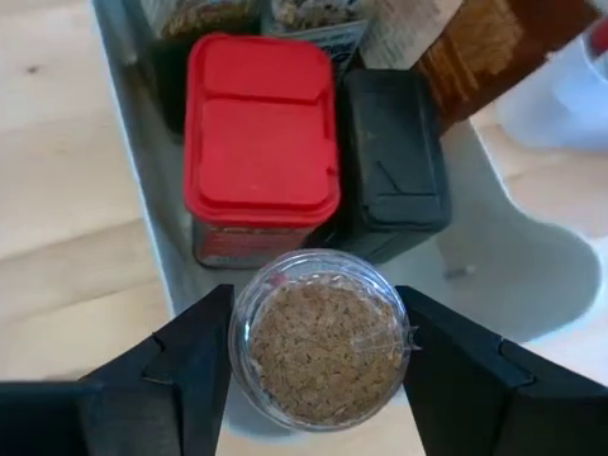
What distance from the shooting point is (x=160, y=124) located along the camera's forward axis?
0.201m

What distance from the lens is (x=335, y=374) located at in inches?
3.30

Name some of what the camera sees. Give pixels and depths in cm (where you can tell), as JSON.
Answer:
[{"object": "clear bin", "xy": [145, 202]}, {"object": "red-lidded jar", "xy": [260, 127], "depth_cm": 12.7}]

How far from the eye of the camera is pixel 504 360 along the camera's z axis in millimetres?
69

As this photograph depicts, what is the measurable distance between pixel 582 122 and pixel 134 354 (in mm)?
244

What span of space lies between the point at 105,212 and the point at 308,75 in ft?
0.393

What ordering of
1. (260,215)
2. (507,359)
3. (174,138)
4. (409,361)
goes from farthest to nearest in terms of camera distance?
(174,138), (260,215), (409,361), (507,359)

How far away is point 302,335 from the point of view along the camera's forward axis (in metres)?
0.083

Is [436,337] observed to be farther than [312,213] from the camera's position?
No

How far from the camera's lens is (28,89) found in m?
0.200

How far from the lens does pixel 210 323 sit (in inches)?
3.10

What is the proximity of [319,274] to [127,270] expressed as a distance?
13.3 cm

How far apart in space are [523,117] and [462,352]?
206 millimetres

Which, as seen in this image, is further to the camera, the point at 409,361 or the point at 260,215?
the point at 260,215

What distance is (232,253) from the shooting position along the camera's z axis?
158 millimetres

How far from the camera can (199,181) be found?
4.68 inches

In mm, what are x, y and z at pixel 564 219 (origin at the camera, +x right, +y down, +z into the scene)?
(149, -5, 245)

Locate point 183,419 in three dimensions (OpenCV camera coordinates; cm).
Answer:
(-1.9, 2.9, 6.1)
